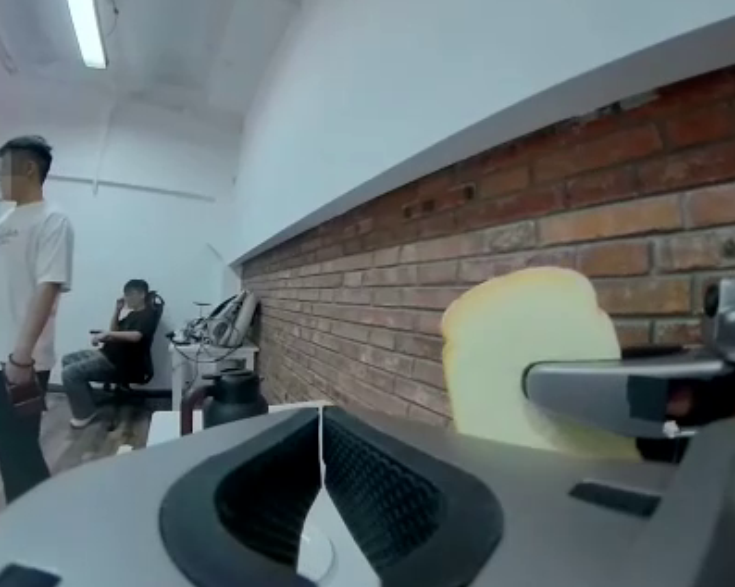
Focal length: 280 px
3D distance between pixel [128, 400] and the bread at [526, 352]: 3.132 meters
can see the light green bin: No
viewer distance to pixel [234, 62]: 1.857 meters
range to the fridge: Not in frame
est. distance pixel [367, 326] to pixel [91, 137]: 3.334 meters
